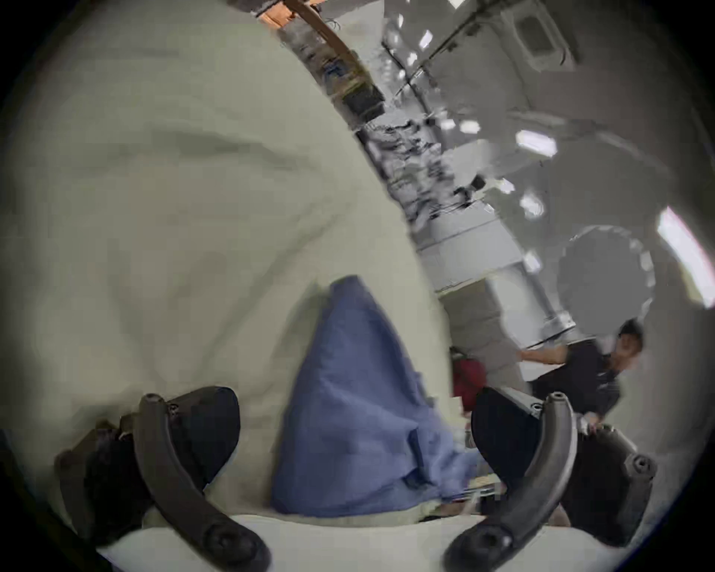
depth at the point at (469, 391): 0.8 meters.
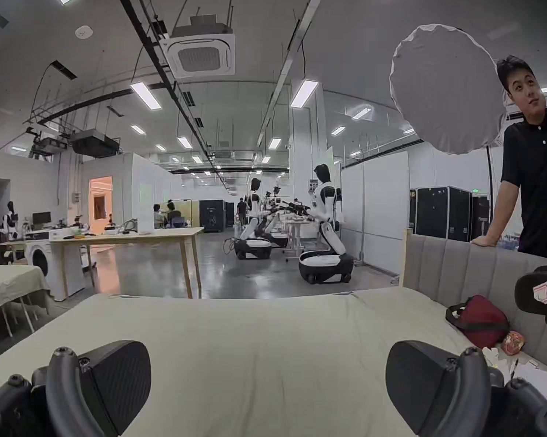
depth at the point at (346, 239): 3.9 meters.
